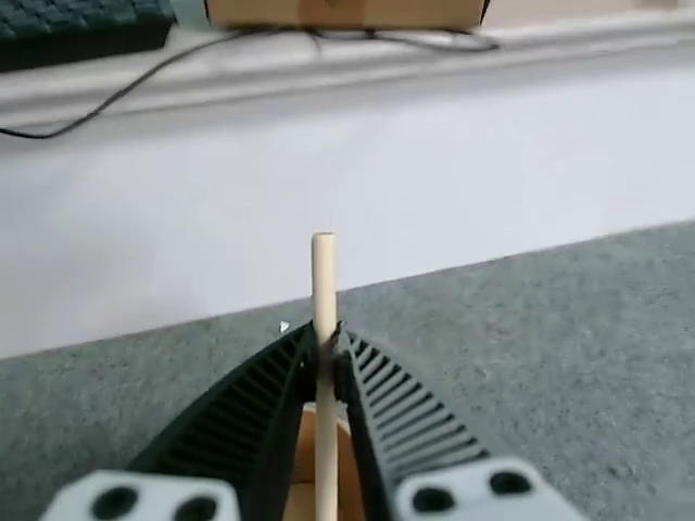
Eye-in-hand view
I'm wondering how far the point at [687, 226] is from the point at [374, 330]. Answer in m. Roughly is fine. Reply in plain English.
Close to 0.38 m.
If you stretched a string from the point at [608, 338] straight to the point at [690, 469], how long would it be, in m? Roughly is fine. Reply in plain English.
Just about 0.12 m.
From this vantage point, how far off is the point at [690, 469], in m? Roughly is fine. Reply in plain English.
Close to 0.36 m.
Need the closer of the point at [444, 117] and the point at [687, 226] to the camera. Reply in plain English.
That's the point at [444, 117].
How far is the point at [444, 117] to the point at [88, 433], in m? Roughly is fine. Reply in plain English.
Looks like 0.41 m.
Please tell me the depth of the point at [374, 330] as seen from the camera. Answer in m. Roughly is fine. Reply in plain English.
Somewhere near 0.48 m.
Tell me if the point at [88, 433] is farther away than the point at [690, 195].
No.
